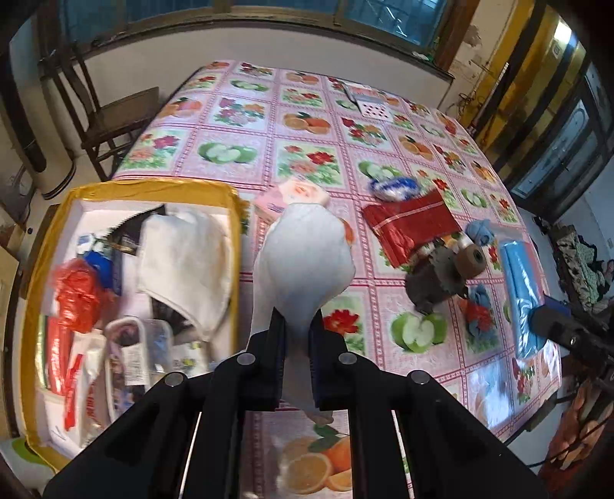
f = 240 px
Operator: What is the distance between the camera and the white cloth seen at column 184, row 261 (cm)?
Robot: 17.8cm
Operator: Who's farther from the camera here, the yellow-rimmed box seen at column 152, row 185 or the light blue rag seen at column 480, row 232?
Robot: the light blue rag
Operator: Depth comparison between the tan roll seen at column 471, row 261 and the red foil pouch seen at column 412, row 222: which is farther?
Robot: the red foil pouch
